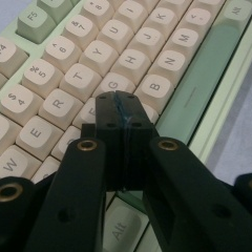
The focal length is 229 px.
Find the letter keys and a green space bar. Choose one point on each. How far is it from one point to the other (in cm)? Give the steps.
Letter keys: pixel (77, 78), depth ~ 12.2 cm
Green space bar: pixel (195, 79), depth ~ 12.0 cm
Offset in the image plane ~ 6.3 cm
Depth offset = 12.2 - 12.0 = 0.2 cm
Straight-line distance = sqrt(offset in the image plane**2 + depth offset**2) = sqrt(6.3**2 + 0.2**2) = 6.3 cm
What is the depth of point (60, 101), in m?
0.117
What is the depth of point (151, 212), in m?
0.074
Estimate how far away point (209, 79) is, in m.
0.119
